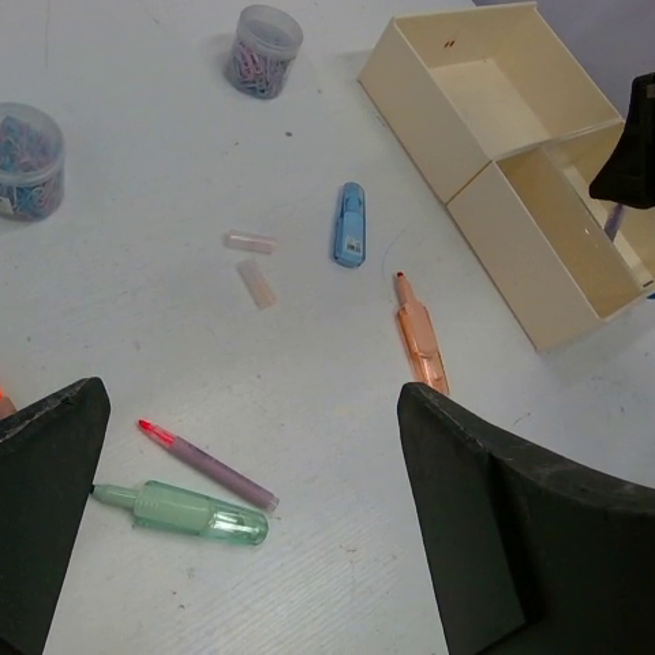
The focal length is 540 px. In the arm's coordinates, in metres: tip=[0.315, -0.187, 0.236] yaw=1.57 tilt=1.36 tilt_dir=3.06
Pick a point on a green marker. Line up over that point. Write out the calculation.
Green marker: pixel (160, 505)
Going straight down, the gripper lands at: (147, 502)
Error right in the image: about 0.008 m
Error up in the image: about -0.001 m
Image right, in the arm's axes = (cos(yaw), sin(yaw)) = (cos(1.57), sin(1.57)) = (0.001, 1.000)
Image up, in the arm's axes = (-sin(yaw), cos(yaw)) = (-1.000, 0.001)
Move = error right * image right + error up * image up = 0.008 * (0.001, 1.000) + (-0.001) * (-1.000, 0.001) = (0.001, 0.008) m
New position = tip + move = (0.315, -0.187) + (0.001, 0.008) = (0.316, -0.179) m
Length of the move = sqrt(0.001^2 + 0.008^2) = 0.008 m
Already lined up (within 0.02 m)? 0.008 < 0.02, so yes
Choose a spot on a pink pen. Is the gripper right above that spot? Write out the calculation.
Pink pen: pixel (190, 453)
Going straight down, the gripper lands at: (147, 502)
Error right in the image: about 0.025 m
Error up in the image: about 0.033 m
Image right, in the arm's axes = (cos(yaw), sin(yaw)) = (cos(1.57), sin(1.57)) = (0.001, 1.000)
Image up, in the arm's axes = (-sin(yaw), cos(yaw)) = (-1.000, 0.001)
Move = error right * image right + error up * image up = 0.025 * (0.001, 1.000) + 0.033 * (-1.000, 0.001) = (-0.033, 0.025) m
New position = tip + move = (0.315, -0.187) + (-0.033, 0.025) = (0.282, -0.162) m
Length of the move = sqrt((-0.033)^2 + 0.025^2) = 0.041 m
Lined up (within 0.02 m)? 0.041 >= 0.02, so no
